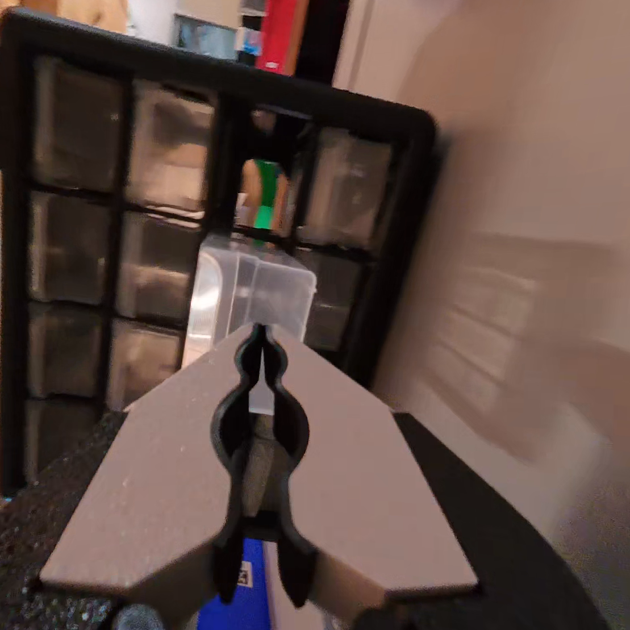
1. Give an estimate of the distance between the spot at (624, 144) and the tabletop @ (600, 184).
1.0 centimeters.
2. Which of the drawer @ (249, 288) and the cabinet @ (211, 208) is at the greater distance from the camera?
The cabinet.
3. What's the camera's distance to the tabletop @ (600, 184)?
13.7 centimeters.
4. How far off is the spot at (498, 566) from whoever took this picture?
6.7 centimeters.
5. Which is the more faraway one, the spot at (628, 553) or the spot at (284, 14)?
The spot at (284, 14).
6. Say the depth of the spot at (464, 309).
19.0 centimeters.
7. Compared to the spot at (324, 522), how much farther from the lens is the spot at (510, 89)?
13.0 centimeters.
